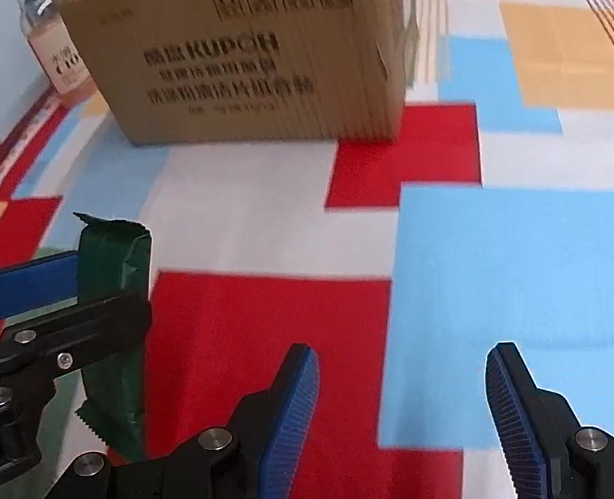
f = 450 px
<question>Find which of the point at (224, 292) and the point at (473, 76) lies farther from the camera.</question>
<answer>The point at (473, 76)</answer>
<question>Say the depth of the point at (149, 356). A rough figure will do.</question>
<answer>10 inches</answer>
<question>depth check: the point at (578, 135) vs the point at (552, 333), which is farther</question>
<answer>The point at (578, 135)</answer>
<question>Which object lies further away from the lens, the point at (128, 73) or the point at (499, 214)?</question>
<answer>The point at (128, 73)</answer>
